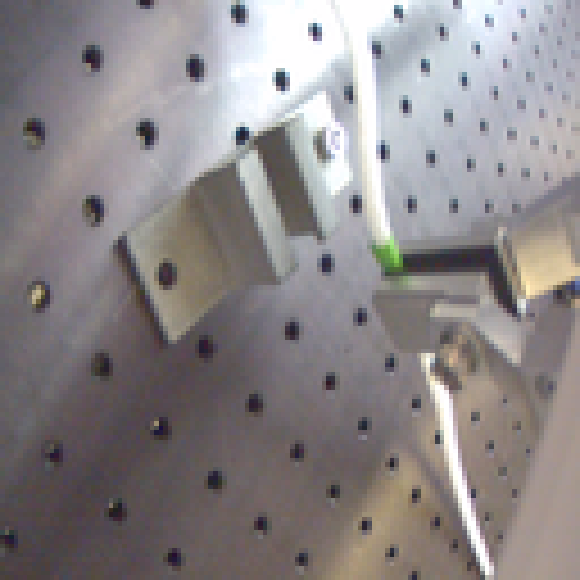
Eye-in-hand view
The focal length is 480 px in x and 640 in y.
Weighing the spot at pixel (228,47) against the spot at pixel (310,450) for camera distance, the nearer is the spot at pixel (228,47).
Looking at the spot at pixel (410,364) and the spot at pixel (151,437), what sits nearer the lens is the spot at pixel (151,437).
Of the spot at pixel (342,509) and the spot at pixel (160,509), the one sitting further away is the spot at pixel (342,509).
